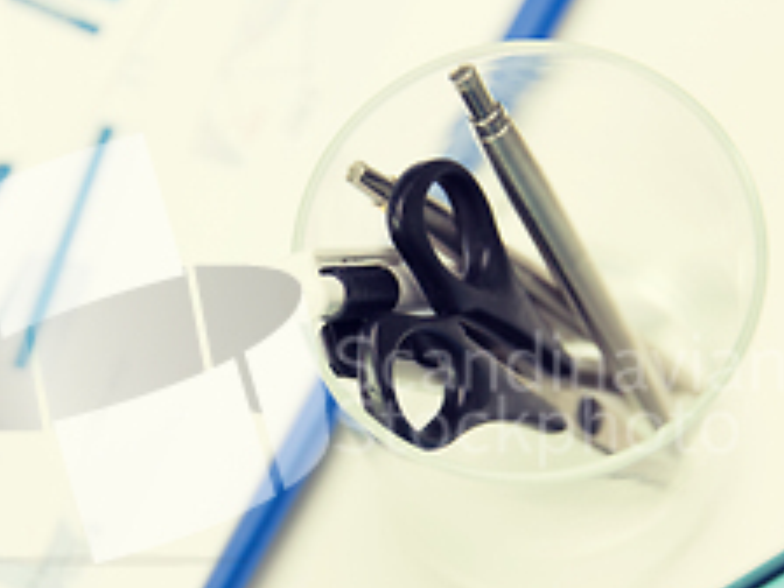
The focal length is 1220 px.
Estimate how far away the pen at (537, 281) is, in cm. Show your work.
Edges: (350, 167), (692, 392)
Actual span across the view ≈ 9.1 cm
Span in the image = √((692 − 350)² + (392 − 167)²) = 409 px
Depth = focal length × actual span ÷ span in the image = 1220 × 9.1 ÷ 409 = 27.1 cm
